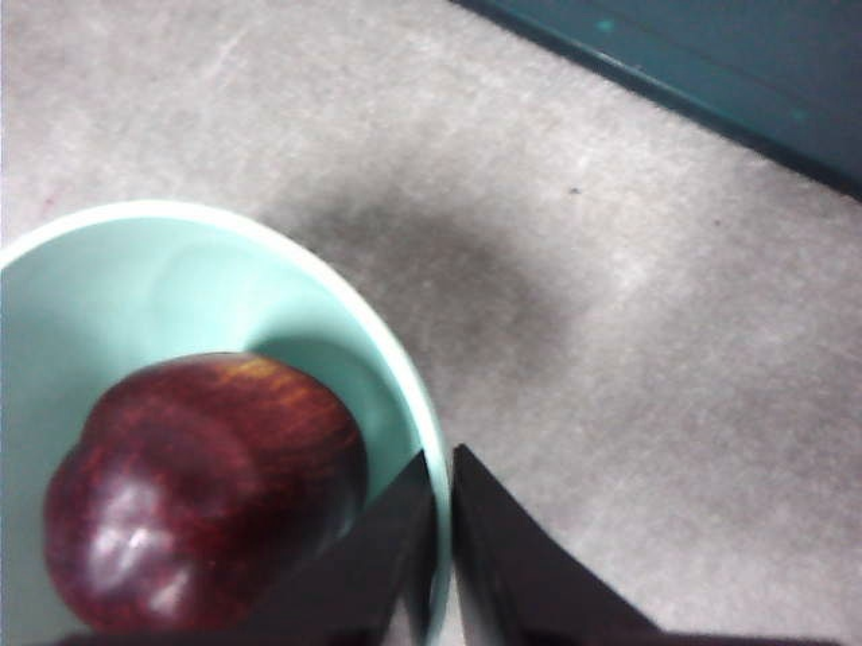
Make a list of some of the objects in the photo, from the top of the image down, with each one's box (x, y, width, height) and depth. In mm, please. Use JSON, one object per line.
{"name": "dark teal tray", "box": [457, 0, 405, 199], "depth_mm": 140}
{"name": "light green bowl", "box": [0, 202, 450, 444], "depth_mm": 133}

